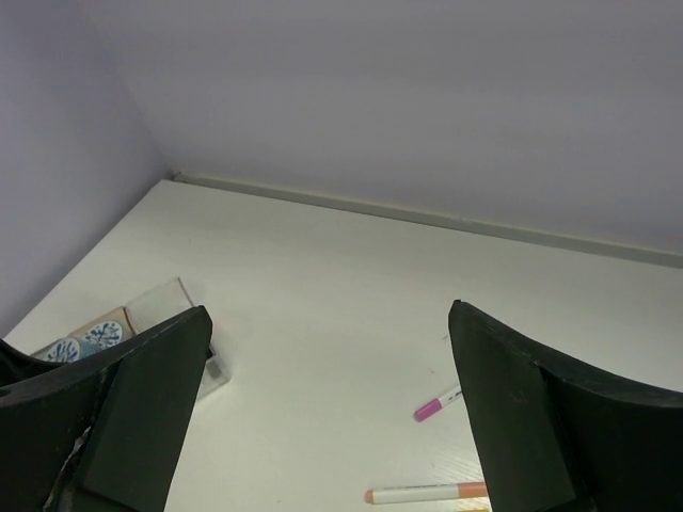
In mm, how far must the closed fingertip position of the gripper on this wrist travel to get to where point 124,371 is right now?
72

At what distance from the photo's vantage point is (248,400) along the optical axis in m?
0.53

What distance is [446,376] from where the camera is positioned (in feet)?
1.67

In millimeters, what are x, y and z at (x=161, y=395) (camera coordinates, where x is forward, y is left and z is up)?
(109, 47, -35)

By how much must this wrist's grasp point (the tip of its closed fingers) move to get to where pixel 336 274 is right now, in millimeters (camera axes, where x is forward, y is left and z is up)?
(493, 5, -4)

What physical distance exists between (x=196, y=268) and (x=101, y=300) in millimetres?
159

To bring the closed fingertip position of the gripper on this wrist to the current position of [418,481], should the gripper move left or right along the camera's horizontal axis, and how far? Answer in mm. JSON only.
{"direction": "right", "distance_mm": 84}

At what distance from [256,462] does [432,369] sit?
232mm

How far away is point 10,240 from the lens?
65.3 cm

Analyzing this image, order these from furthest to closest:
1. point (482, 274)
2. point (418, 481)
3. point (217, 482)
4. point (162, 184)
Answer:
point (162, 184)
point (482, 274)
point (217, 482)
point (418, 481)

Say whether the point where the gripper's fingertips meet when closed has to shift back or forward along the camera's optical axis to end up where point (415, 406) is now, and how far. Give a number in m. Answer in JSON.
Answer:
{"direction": "forward", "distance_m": 0.341}

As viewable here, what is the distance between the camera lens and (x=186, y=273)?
691 millimetres

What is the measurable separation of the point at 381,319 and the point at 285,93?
375mm

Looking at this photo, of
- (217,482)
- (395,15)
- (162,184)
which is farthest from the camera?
(162,184)

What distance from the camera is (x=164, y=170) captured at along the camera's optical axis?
2.968 feet

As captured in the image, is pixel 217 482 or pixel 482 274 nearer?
pixel 217 482

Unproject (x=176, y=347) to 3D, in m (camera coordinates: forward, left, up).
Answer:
(0.119, 0.047, -0.025)

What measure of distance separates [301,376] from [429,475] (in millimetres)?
191

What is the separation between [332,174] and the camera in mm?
745

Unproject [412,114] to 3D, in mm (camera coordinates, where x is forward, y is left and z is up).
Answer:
(596, -98, 205)

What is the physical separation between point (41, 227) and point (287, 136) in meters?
0.44

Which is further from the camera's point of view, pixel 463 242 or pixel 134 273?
pixel 134 273

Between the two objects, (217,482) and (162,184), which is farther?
(162,184)

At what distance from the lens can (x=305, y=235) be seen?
70.9cm

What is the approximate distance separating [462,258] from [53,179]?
675mm

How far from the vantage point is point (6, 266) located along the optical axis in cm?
65.7

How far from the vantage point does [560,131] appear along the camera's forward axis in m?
0.53
